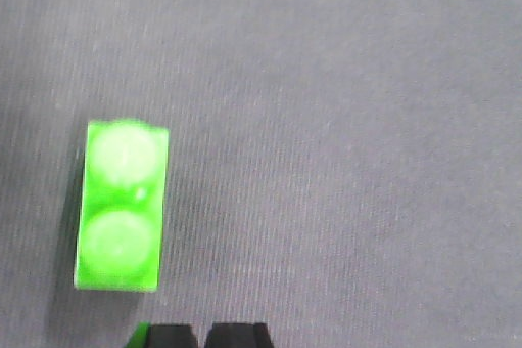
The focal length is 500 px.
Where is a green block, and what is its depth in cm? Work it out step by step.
Position in the image: (126, 159)
Opposite edges: (115, 288), (128, 120)
Apparent size = sqrt((128 - 115)^2 + (288 - 120)^2) = 169 px
Real size: about 6.3 cm
Depth = focal length * real size / apparent size = 500 * 6.3 / 169 = 18.6 cm
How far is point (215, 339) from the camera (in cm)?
9.8
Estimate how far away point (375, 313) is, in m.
0.248
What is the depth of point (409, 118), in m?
0.263
